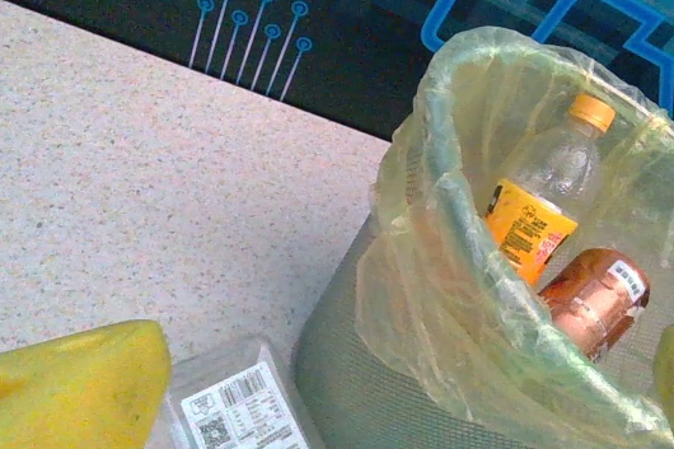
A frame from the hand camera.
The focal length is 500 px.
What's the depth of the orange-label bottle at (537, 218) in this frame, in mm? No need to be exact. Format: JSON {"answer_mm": 332}
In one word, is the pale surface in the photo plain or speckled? Speckled
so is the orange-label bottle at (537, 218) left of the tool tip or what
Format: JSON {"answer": false}
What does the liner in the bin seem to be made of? Thin, see-through plastic
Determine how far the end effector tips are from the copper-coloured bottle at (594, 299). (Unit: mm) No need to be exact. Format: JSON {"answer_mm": 267}
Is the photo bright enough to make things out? Yes, it is bright enough to see things clearly, though the image looks a bit grainy.
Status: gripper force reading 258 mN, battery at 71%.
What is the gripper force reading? The gripper force reading is 258 mN.
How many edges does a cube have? Twelve edges
